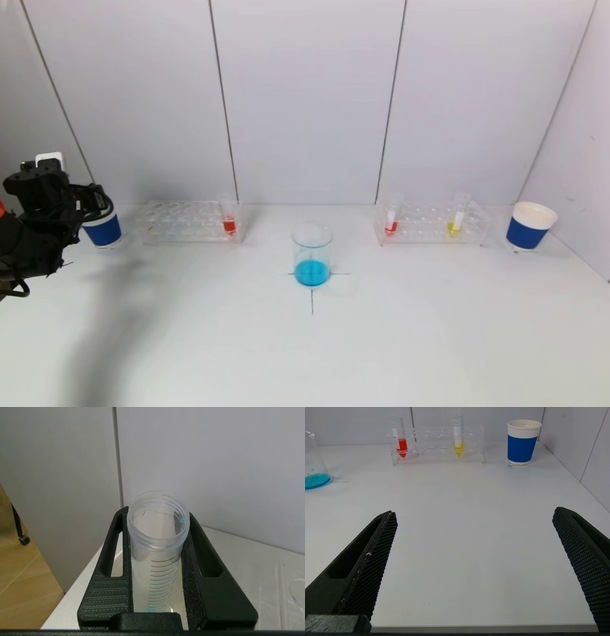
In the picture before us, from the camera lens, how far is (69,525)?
22.98 inches

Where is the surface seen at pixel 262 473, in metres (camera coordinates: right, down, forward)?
(0.131, -0.058, 0.255)

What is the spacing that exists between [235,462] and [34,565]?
1.37m

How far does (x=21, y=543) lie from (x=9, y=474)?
3.362ft

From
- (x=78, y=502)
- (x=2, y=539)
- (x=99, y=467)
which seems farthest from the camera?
(x=2, y=539)

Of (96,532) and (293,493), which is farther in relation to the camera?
(96,532)

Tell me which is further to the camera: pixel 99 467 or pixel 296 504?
pixel 99 467

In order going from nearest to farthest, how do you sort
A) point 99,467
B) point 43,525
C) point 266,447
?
point 266,447 < point 99,467 < point 43,525

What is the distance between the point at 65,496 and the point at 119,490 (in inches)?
7.75

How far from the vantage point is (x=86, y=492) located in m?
0.44

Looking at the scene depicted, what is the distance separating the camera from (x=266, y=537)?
1.015 ft

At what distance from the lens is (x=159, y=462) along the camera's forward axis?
1.001ft

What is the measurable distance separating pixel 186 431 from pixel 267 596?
0.22 m

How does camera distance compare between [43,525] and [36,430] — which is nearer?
[36,430]

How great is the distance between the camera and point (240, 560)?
0.29 metres

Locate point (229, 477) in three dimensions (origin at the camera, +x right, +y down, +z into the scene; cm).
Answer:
(10.0, -5.7, 27.6)

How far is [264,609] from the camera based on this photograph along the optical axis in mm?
238

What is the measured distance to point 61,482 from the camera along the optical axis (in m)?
0.46

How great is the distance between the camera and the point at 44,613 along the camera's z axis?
1.06m

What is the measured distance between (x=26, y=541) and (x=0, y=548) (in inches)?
7.33

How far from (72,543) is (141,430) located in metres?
0.50

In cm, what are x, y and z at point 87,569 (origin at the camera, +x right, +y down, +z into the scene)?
(-9.1, 6.8, 28.1)

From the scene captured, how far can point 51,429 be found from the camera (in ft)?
1.19
